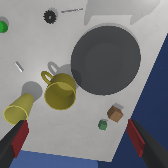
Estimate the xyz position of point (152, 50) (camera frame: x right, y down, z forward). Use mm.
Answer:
(207, -100, 399)

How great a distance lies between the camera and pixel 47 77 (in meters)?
0.41

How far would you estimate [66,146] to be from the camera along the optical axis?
518 mm

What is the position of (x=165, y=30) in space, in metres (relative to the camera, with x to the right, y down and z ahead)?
(0.235, -0.154, 0.379)

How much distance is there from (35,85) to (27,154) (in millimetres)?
499

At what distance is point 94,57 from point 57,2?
177 mm

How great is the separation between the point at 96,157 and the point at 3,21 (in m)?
0.59

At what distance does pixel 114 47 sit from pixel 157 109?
120.5 centimetres

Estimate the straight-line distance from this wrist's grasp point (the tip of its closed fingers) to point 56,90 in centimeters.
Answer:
29.9

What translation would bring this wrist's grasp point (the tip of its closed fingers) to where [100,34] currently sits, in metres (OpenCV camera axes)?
(0.053, -0.182, 0.222)

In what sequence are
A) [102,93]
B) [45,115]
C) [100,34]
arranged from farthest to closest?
[45,115] > [102,93] > [100,34]

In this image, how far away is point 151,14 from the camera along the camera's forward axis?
0.36 meters

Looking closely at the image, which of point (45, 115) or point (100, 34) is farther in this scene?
point (45, 115)

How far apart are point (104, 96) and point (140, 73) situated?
0.14 meters

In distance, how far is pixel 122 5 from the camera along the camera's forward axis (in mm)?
347

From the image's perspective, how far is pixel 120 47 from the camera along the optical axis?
0.38 metres

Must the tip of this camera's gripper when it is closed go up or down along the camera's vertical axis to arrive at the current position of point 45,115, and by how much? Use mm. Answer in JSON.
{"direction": "down", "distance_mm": 70}

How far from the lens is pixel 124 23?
36.5 cm

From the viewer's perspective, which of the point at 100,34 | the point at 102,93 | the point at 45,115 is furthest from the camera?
the point at 45,115

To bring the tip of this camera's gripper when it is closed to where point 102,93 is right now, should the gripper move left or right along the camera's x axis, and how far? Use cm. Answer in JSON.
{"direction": "right", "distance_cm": 6.5}

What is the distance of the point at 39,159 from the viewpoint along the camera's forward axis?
0.68 metres

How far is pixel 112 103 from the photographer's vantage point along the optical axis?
45.8 centimetres

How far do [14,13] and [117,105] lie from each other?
42.3 centimetres

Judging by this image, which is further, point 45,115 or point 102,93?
point 45,115

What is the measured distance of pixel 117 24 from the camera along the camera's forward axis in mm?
364

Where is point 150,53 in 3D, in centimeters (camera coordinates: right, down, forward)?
(20.2, -9.4, 40.1)

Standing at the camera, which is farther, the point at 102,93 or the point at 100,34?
the point at 102,93
